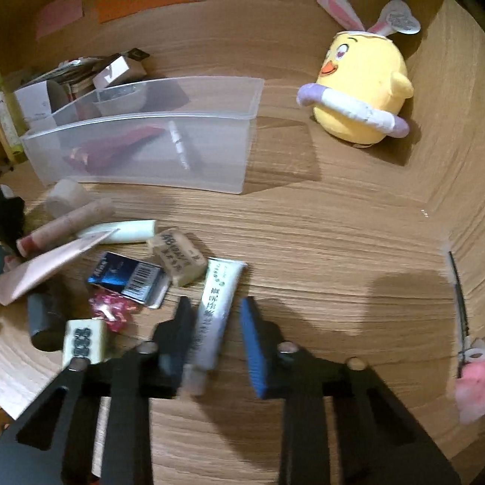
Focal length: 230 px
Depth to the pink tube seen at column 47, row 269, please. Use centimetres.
around 9.9cm
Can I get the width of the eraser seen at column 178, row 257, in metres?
around 0.025m
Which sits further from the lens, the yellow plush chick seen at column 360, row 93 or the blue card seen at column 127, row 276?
the yellow plush chick
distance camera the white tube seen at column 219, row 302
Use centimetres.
around 12.6cm
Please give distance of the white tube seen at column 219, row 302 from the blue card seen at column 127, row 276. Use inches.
around 2.4in
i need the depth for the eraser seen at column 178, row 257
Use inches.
around 5.6in
